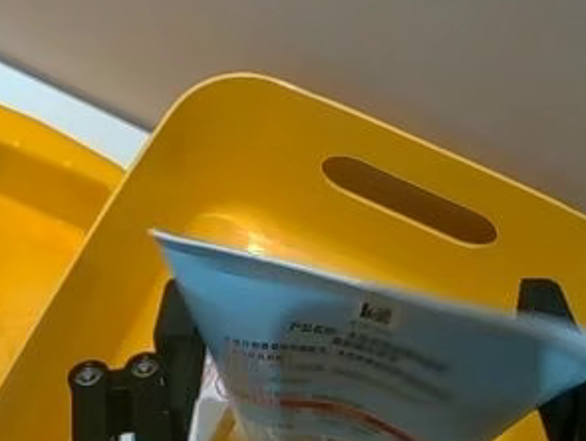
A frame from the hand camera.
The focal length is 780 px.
By how much does the camera's distance to the point at 338,30 exceed its distance to the point at 557,12 in meters? Tell me briefly.
Around 0.052m deeper.
Looking at this photo, what's the depth of the point at 477,86 in meters? Tell me briefly.
0.268m from the camera.
For this image, determine the depth of the point at 128,138. In meters, please. Tell me briefly.
It's about 0.413m away.
whats closer to the camera the point at 0,231 or the point at 517,153
Tell me briefly.
The point at 517,153 is closest.
Can you tell how far the point at 189,54 is from the camera in meters? Tell me briefly.
Close to 0.333m.
